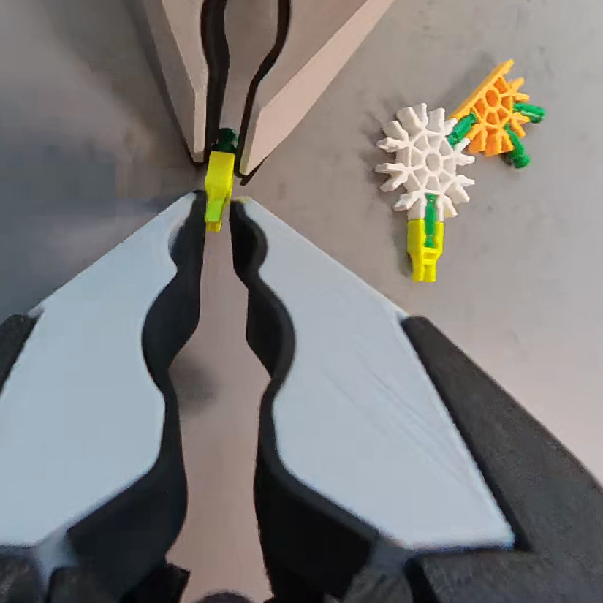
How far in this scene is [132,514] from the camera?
0.068 metres

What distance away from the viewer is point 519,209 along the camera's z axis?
0.225m

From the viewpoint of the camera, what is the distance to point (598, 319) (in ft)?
0.816

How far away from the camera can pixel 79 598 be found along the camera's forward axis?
0.057 metres

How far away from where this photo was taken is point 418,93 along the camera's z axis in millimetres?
199

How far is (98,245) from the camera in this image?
140mm

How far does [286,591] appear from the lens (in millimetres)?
168

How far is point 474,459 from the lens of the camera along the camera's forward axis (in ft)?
0.256
